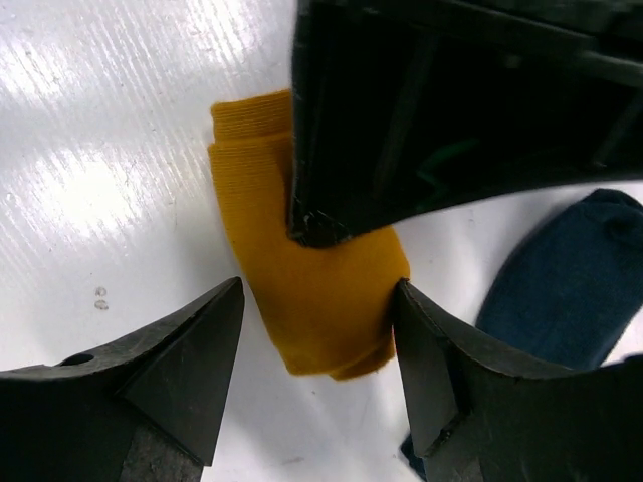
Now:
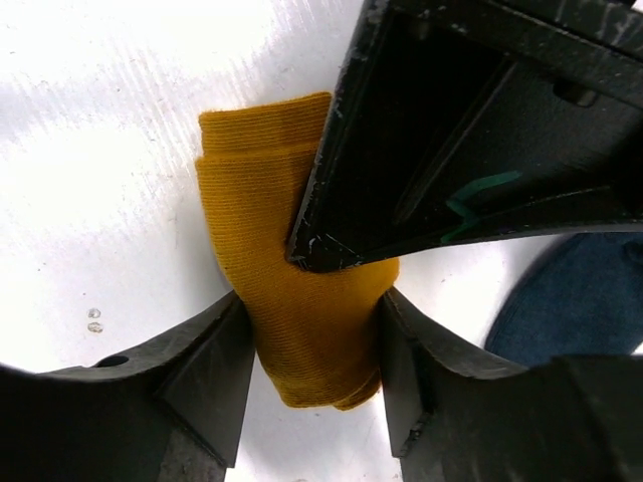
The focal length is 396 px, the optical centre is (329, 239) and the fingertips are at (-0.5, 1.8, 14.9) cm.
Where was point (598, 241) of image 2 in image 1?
[578, 219]
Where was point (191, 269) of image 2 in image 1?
[190, 249]
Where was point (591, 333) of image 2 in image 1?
[580, 312]
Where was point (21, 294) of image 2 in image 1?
[34, 274]
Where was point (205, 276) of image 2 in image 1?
[204, 256]
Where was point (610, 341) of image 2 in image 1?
[599, 319]
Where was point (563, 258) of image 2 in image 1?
[545, 237]
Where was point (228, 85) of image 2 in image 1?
[221, 79]
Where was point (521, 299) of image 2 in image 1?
[508, 278]
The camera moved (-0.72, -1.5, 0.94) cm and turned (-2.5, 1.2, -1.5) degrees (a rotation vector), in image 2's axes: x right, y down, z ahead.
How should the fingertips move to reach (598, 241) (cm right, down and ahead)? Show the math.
Same point in image 1: (578, 219)
Lens distortion: small
With the camera's turn undone = (578, 219) rotated by (2.5, -1.2, 1.5) degrees = (568, 208)
Disparity in y = 208 - 241 = -33 px
Pixels from centre = 208 - 239 = -31 px
Depth = (focal length · move down - pixels from centre · move ahead) / disparity = (396 · (-1.5) - (-31) · 0.94) / (-33) = (-594 - (-29.14)) / (-33) = -564.86 / (-33) = 17.1 cm
Right of the camera = (x - centre x) · depth / focal length = (598 - 329) · 17.1 / 396 = 11.6 cm
Down from the camera = (y - centre y) · depth / focal length = (241 - 239) · 17.1 / 396 = 0.1 cm
From the fingertips = (right, down, depth) - fingertips = (11.6, 0.1, 17.1) - (-0.5, 1.8, 14.9) = (12.1, -1.7, 2.2) cm
Is that point where the fingertips would close? no
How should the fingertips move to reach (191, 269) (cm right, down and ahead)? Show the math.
Same point in image 1: (190, 249)
Lens distortion: small
With the camera's turn undone = (190, 249) rotated by (2.5, -1.2, 1.5) degrees = (181, 228)
Disparity in y = 228 - 269 = -41 px
Pixels from centre = 228 - 239 = -11 px
Depth = (focal length · move down - pixels from centre · move ahead) / disparity = (396 · (-1.5) - (-11) · 0.94) / (-41) = (-594 - (-10.34)) / (-41) = -583.66 / (-41) = 14.2 cm
Right of the camera = (x - centre x) · depth / focal length = (191 - 329) · 14.2 / 396 = -4.9 cm
Down from the camera = (y - centre y) · depth / focal length = (269 - 239) · 14.2 / 396 = 1.1 cm
From the fingertips = (right, down, depth) - fingertips = (-4.9, 1.1, 14.2) - (-0.5, 1.8, 14.9) = (-4.4, -0.7, -0.7) cm
Is that point where the fingertips would close? maybe
